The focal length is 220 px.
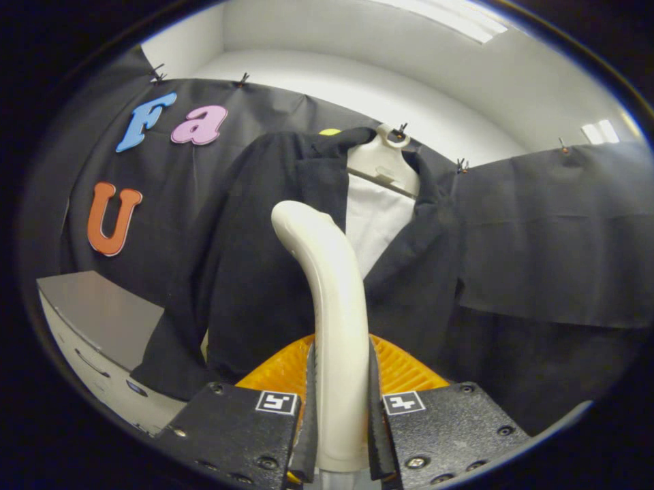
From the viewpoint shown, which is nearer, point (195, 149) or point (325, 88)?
point (195, 149)

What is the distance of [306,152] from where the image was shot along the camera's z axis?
0.26 meters

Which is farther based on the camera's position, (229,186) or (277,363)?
(229,186)

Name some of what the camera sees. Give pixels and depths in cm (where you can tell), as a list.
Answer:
- garment steamer (330, 299): 11.4 cm
- grey-topped white cabinet (101, 313)
- white hanger (384, 163)
- black jacket (258, 258): 22.4 cm

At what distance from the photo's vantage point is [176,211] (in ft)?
1.96

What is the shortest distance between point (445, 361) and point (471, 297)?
14.94 inches

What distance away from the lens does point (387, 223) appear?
0.27m

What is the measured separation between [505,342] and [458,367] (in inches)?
10.60

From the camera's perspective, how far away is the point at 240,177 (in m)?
0.24

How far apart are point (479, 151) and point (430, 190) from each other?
4.077 feet

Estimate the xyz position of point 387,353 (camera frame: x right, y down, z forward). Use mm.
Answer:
(32, 69, 103)

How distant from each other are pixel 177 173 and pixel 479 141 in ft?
5.50

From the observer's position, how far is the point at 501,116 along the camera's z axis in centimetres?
105.6

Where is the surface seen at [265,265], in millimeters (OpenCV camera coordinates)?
(-65, 24, 224)

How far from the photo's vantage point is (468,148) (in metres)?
0.99

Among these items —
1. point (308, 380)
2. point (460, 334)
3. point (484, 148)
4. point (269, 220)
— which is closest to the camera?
point (308, 380)

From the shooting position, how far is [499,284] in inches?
22.34

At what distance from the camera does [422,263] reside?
26.5 cm
